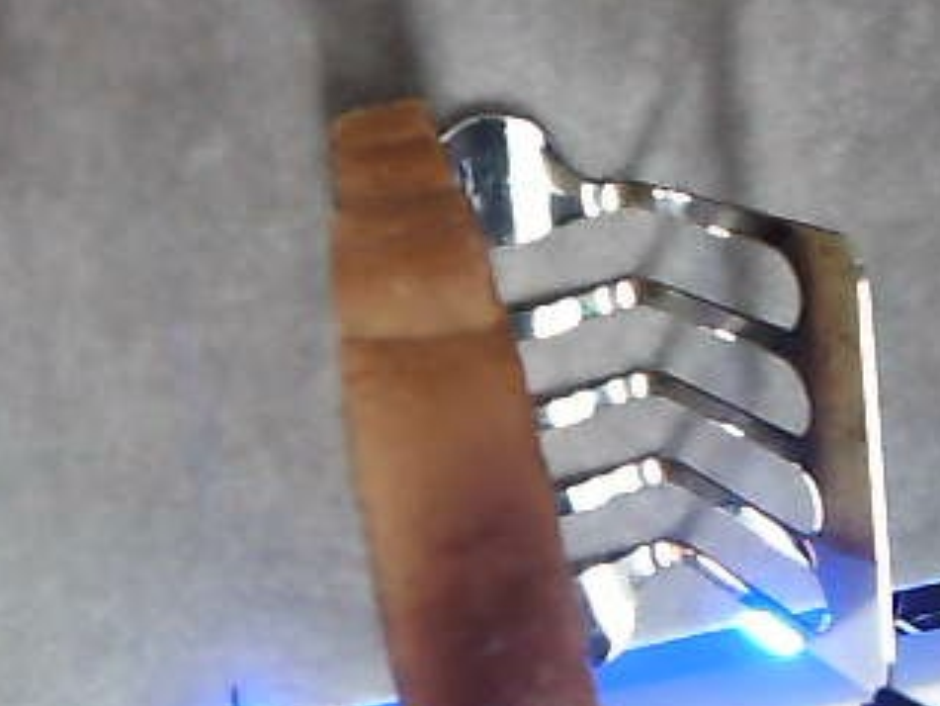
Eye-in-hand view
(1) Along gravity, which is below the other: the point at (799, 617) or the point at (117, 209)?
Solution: point at (117, 209)
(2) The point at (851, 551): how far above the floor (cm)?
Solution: 5.5
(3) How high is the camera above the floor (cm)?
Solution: 23.1
